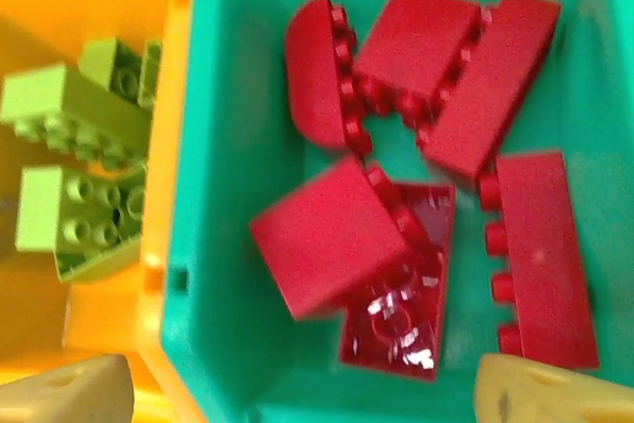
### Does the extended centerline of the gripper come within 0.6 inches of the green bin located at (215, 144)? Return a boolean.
False

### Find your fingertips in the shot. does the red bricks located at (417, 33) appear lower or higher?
Higher.

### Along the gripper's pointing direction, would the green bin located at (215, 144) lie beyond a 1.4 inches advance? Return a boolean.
True

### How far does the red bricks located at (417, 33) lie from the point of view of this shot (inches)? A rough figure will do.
7 inches.

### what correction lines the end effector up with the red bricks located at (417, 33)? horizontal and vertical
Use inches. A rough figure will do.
2 inches to the right and 2 inches up.

